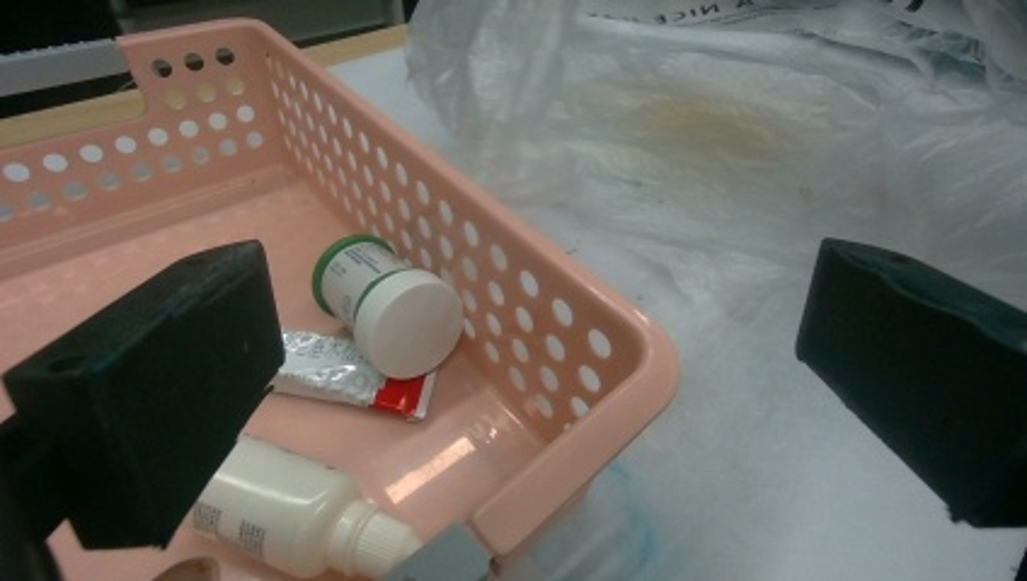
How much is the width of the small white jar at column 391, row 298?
Somewhere near 1.4 inches.

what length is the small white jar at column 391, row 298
It's about 2.6 inches long.

